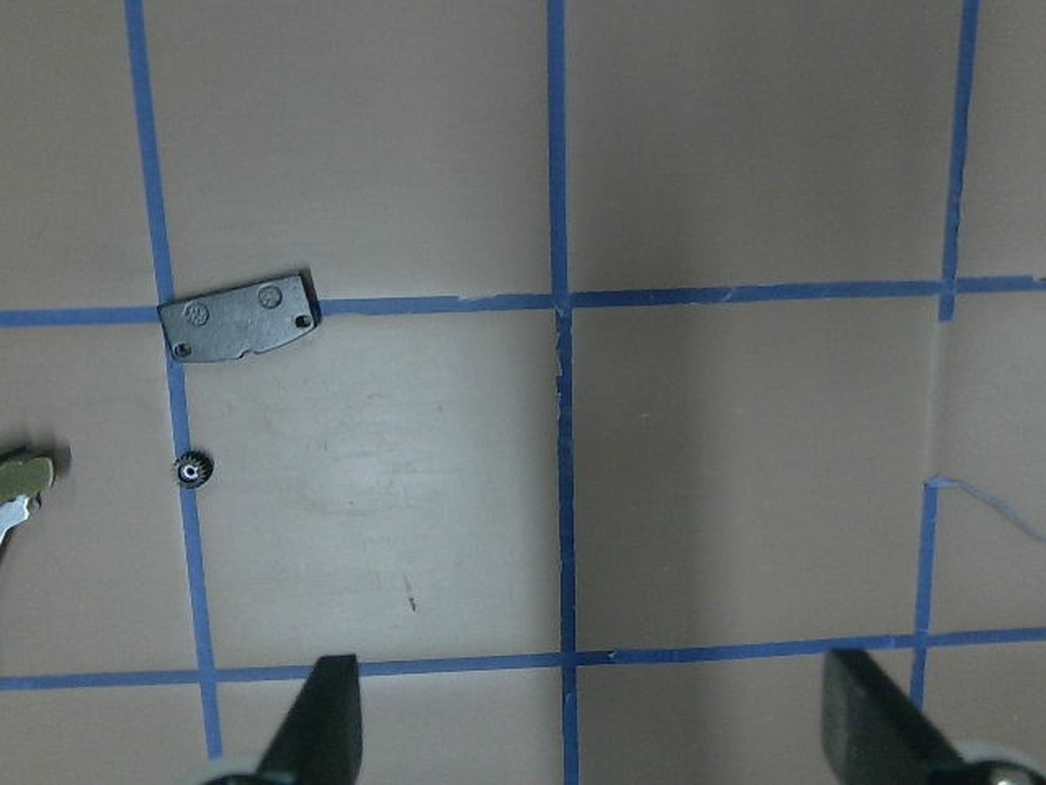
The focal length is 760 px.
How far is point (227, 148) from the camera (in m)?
0.444
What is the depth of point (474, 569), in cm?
49.8
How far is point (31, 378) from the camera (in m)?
0.465
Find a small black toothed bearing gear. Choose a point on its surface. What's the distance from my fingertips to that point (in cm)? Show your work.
Where the fingertips would meet: pixel (586, 667), depth ≈ 16.0 cm
Small black toothed bearing gear: pixel (193, 466), depth ≈ 47.1 cm
Ahead = object depth − fingertip depth = 47.1 − 16.0 = 31.1 cm
Right of the fingertips ≈ -22.0 cm
Down from the fingertips ≈ -1.3 cm
Total distance = √(ahead² + right² + down²) = √(31.1² + (-22.0)² + (-1.3)²) = 38.1 cm
